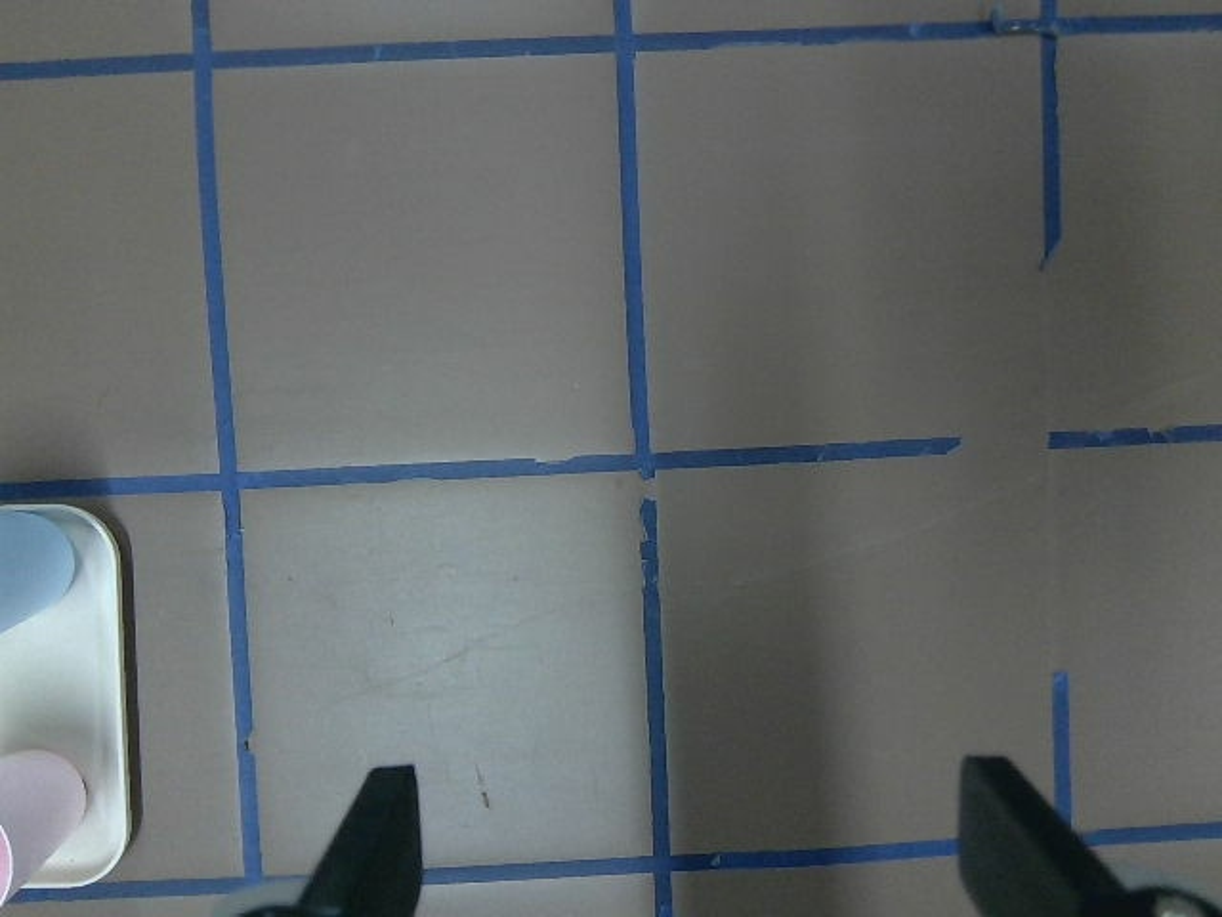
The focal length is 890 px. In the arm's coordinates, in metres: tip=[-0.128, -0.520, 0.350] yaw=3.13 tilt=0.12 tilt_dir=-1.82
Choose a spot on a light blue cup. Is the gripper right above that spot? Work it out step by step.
Light blue cup: at (29, 570)
Going straight down, the gripper lands at: (627, 561)
Offset right in the image ≈ -0.312 m
Offset up in the image ≈ 0.009 m
Image right, in the arm's axes = (cos(yaw), sin(yaw)) = (cos(3.13), sin(3.13)) = (-1.000, 0.012)
Image up, in the arm's axes = (-sin(yaw), cos(yaw)) = (-0.012, -1.000)
Move = offset right · image right + offset up · image up = -0.312 · (-1.000, 0.012) + 0.009 · (-0.012, -1.000) = (0.312, -0.013) m
New position = tip + move = (-0.128, -0.520) + (0.312, -0.013) = (0.184, -0.533) m
Length of the move = √(0.312² + (-0.013)²) = 0.312 m
Lined up (within 0.02 m)? 0.312 ≥ 0.02, so no
